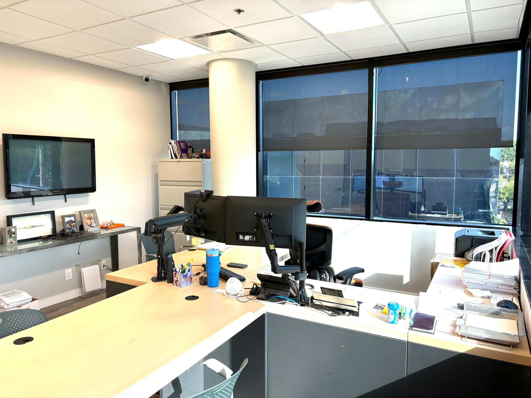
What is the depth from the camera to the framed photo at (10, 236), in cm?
386.9
